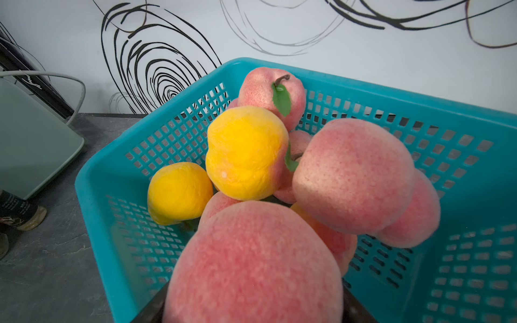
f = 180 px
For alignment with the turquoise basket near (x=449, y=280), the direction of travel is right.
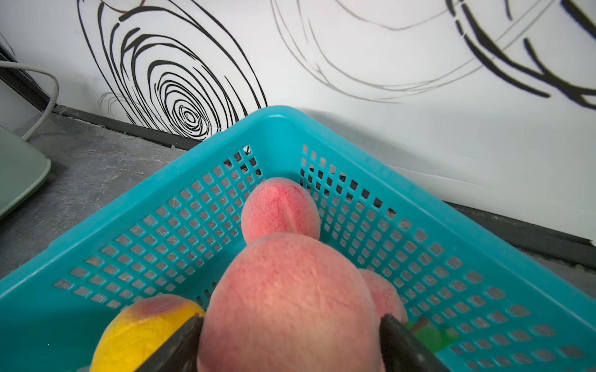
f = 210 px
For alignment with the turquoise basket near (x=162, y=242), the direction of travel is left.
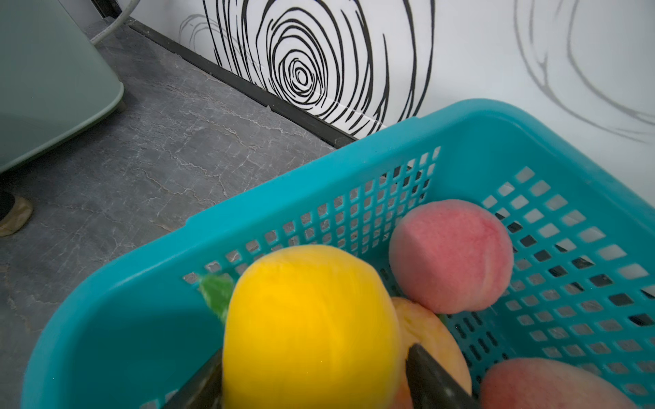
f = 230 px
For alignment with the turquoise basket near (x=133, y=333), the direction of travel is left.
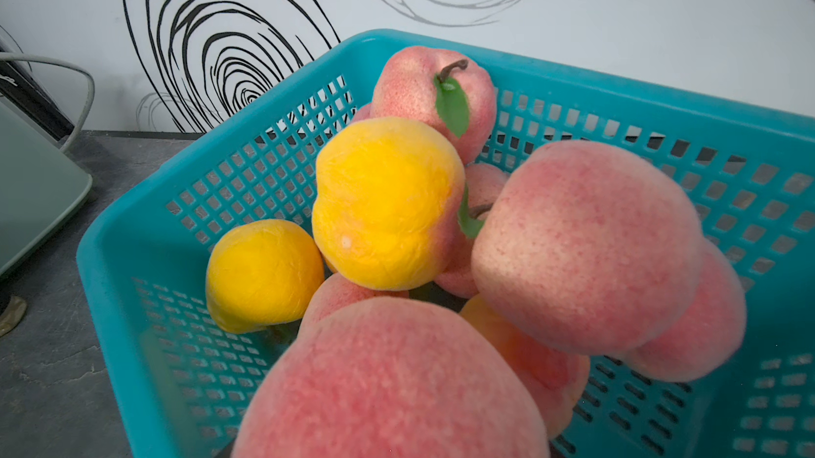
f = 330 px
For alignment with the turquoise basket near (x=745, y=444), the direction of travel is right.
